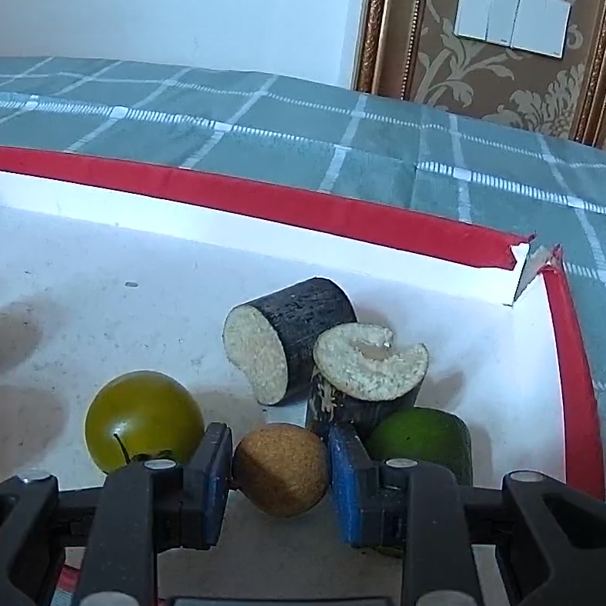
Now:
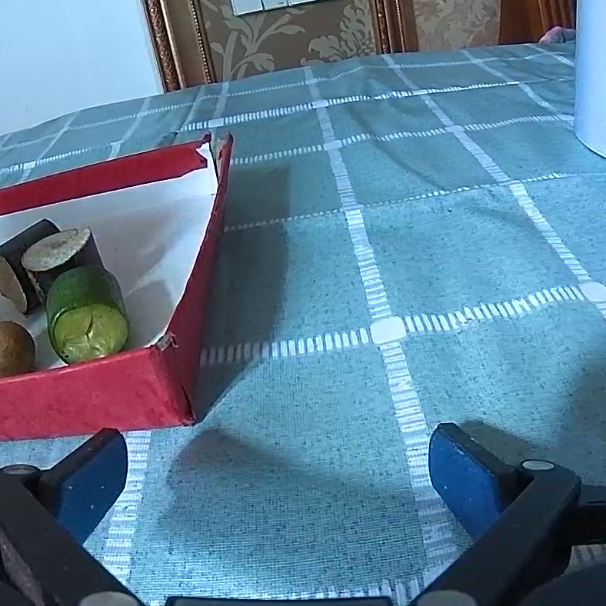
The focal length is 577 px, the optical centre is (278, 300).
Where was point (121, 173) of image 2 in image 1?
[408, 232]
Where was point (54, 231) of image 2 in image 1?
[352, 314]
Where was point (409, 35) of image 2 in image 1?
[603, 123]
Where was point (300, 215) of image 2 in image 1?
[604, 383]
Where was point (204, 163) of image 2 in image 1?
[513, 265]
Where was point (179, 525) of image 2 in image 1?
out of view
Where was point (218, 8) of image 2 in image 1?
[441, 19]
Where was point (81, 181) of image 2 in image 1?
[350, 219]
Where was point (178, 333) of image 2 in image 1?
out of view
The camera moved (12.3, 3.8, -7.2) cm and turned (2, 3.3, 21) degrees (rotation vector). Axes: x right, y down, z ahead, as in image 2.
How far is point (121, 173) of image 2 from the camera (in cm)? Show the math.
Match in image 1: (408, 232)
Lens distortion: too large to triangulate
Estimated depth ≈ 32.9 cm
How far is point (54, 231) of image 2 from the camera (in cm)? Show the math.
Match in image 1: (352, 314)
Lens distortion: too large to triangulate
Estimated depth ≈ 26.6 cm
